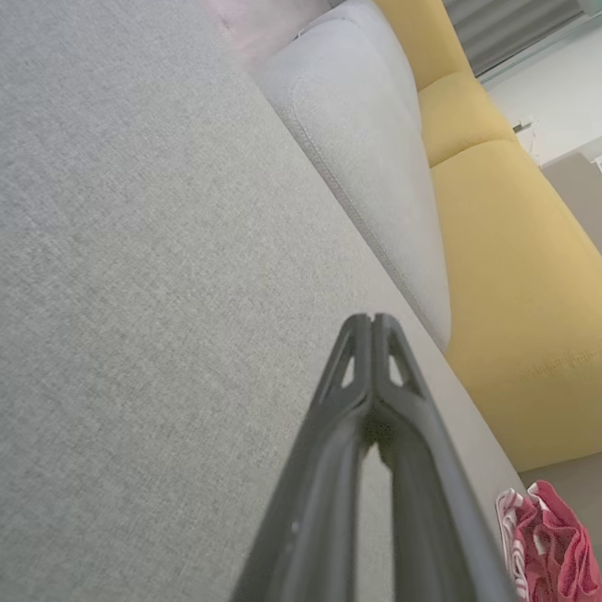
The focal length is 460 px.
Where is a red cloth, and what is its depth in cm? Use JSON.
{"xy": [564, 580], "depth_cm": 41.3}
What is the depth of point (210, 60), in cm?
36.0
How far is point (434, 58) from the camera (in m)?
2.651
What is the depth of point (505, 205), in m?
1.255
